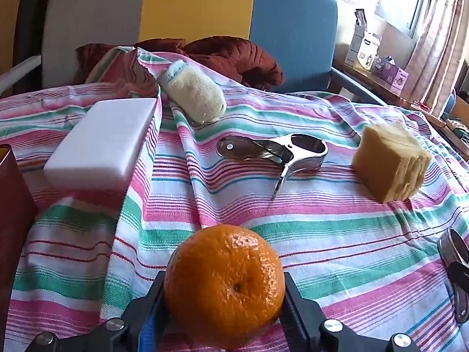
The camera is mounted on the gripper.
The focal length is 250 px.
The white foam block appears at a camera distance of 14 centimetres.
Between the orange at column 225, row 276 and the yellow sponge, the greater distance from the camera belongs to the yellow sponge.
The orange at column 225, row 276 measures 5 centimetres across.
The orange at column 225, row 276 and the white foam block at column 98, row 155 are 11 centimetres apart.
